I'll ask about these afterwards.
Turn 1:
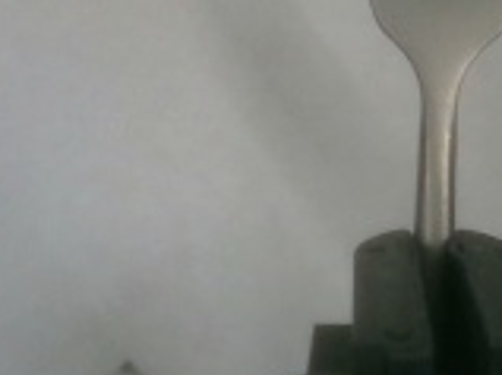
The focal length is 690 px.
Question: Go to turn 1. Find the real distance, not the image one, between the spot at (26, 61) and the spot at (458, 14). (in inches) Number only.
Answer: 4.6

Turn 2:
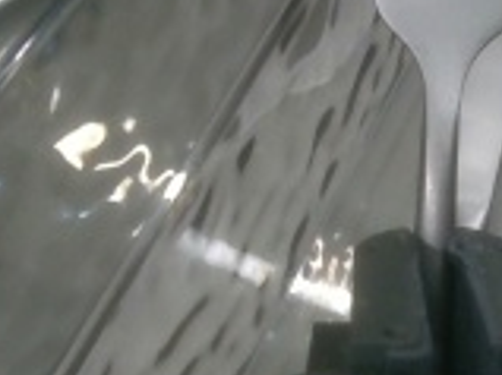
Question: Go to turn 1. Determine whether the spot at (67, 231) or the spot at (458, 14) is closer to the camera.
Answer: spot at (458, 14)

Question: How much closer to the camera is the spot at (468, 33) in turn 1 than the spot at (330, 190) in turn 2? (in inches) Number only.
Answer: 4.0

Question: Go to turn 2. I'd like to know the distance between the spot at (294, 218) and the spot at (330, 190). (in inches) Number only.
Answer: 0.5

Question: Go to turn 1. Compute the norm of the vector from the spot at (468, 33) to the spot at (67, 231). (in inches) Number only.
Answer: 4.2

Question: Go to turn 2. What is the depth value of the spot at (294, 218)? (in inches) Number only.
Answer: 7.6

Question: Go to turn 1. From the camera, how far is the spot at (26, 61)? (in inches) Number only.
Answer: 6.9

